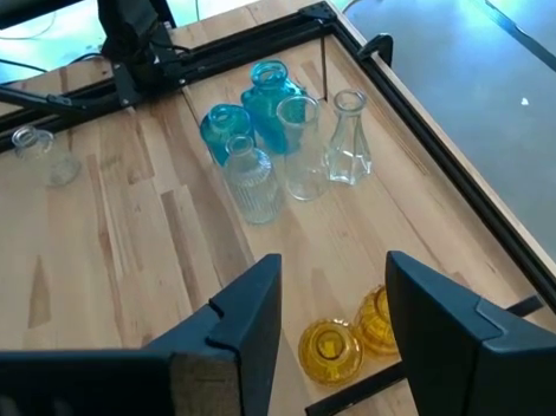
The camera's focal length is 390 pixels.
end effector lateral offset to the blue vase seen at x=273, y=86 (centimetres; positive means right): -4
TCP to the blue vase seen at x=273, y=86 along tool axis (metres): 0.40
